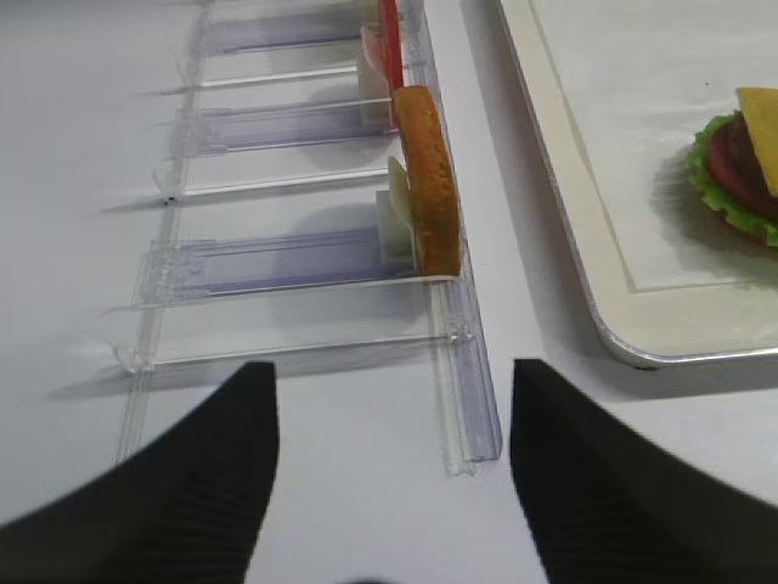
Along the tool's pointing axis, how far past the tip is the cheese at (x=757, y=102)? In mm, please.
231 mm.
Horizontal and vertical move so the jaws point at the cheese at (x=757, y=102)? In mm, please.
Right by 201 mm / up by 33 mm.
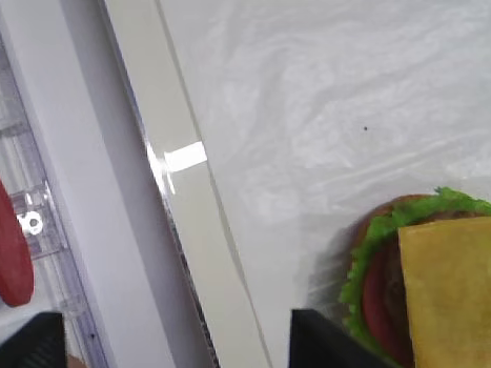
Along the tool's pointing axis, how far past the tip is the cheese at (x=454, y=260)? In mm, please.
131 mm.
